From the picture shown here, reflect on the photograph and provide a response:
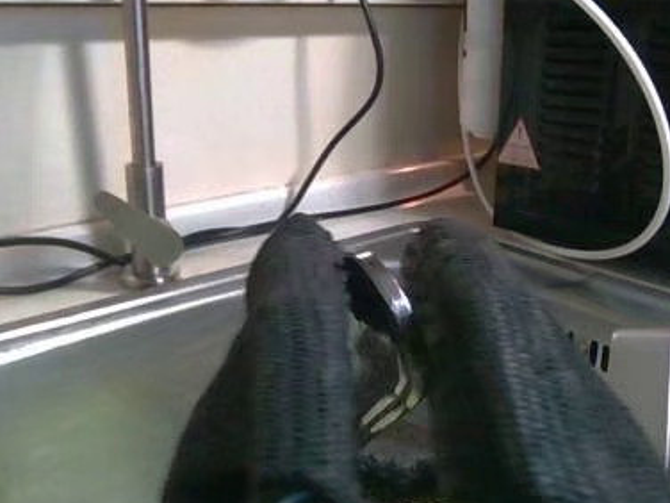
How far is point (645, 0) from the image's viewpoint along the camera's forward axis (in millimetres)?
521

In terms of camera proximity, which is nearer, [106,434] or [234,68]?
[106,434]

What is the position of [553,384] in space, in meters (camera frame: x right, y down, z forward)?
(0.019, 0.012, 0.065)

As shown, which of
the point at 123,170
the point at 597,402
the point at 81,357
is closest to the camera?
the point at 597,402

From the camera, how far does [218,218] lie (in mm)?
635

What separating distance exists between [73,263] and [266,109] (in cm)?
22.2

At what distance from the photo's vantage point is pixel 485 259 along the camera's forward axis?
0.09 metres

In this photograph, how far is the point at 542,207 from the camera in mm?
636

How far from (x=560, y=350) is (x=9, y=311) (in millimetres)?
499

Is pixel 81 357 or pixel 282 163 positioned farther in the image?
pixel 282 163

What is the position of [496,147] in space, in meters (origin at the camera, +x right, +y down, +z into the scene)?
(0.148, -0.096, 0.666)

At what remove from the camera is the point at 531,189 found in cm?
64.0

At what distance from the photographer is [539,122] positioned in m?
0.62

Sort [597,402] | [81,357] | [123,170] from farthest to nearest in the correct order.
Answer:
1. [123,170]
2. [81,357]
3. [597,402]

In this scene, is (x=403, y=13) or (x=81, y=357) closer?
(x=81, y=357)

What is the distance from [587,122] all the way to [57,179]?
42.4cm

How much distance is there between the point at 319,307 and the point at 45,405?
43.9cm

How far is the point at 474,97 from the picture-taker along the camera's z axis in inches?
26.59

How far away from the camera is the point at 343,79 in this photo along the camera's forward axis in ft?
2.31

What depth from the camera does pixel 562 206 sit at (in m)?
0.62

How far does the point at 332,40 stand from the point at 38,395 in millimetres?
413

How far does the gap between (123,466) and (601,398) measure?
0.49m

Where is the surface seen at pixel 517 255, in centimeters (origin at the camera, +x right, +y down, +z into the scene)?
(15.5, 0.4, 62.0)
